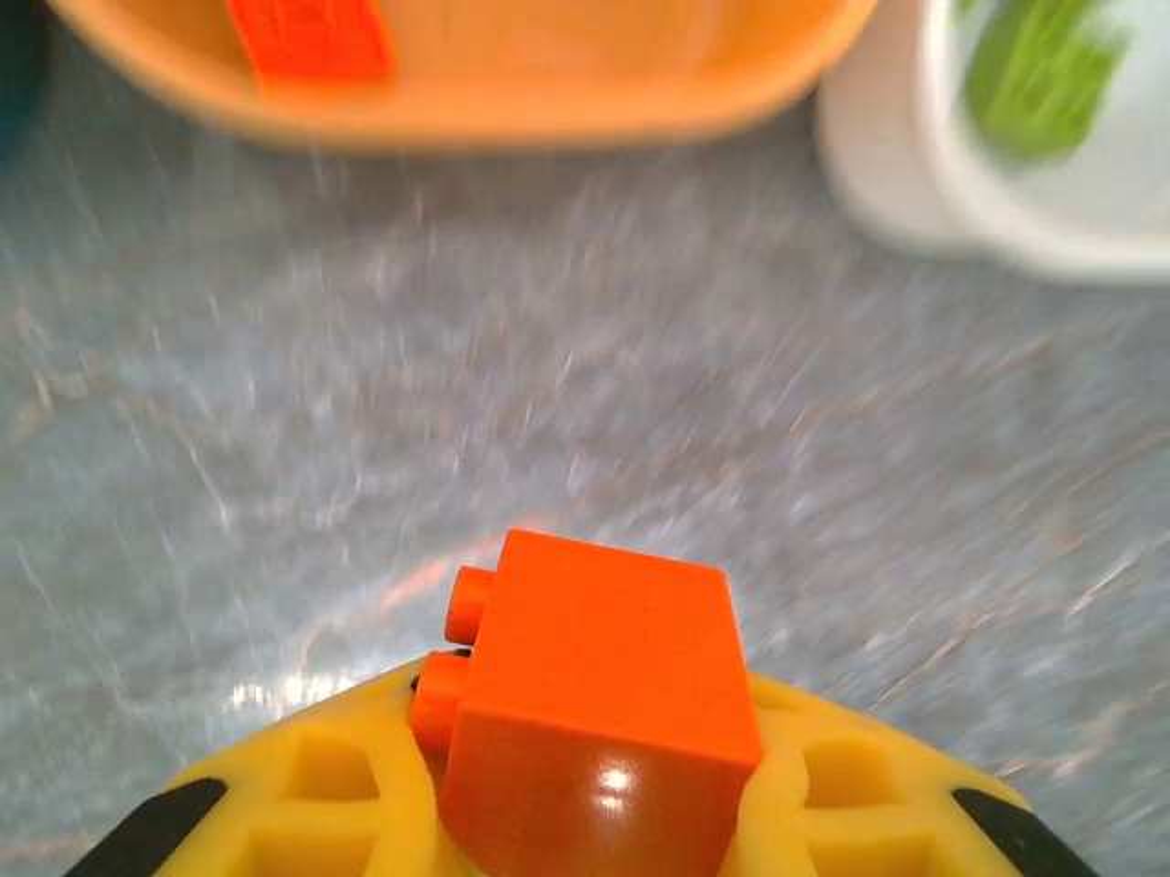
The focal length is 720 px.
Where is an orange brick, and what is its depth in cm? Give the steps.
Location: (595, 722)
Edge pixels: (415, 704), (750, 704)
Apparent size = 750 - 415 = 335 px
True size ~ 3.2 cm
Distance = focal length * true size / apparent size = 720 * 3.2 / 335 = 6.9 cm
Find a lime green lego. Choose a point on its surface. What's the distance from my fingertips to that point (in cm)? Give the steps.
Where the fingertips would meet: at (585, 706), depth ~ 9.4 cm
Lime green lego: at (1042, 72), depth ~ 19.6 cm
Ahead = object depth - fingertip depth = 19.6 - 9.4 = 10.2 cm
Right of the fingertips ~ 12.8 cm
Down from the fingertips ~ -13.6 cm
Distance = sqrt(ahead**2 + right**2 + down**2) = sqrt(10.2**2 + 12.8**2 + (-13.6)**2) = 21.3 cm
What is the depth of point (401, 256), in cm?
19.3
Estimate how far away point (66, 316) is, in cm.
18.0
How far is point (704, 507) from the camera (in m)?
0.224
